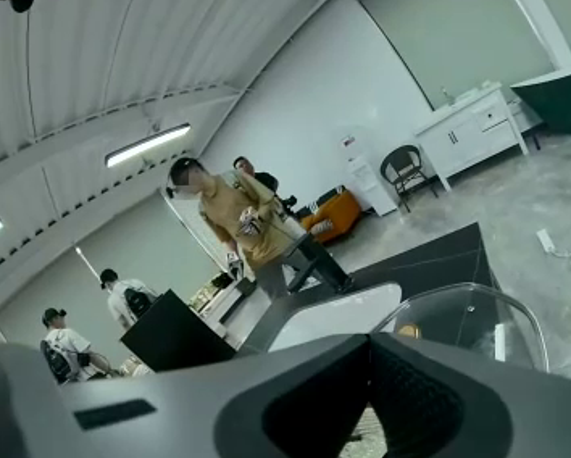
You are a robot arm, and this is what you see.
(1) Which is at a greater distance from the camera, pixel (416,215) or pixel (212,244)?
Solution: Pixel (212,244)
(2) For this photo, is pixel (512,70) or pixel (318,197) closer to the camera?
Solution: Pixel (512,70)
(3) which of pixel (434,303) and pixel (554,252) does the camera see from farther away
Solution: Pixel (554,252)
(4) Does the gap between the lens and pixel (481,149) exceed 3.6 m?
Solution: No
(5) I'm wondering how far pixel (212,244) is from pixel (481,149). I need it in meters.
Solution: About 4.68 m
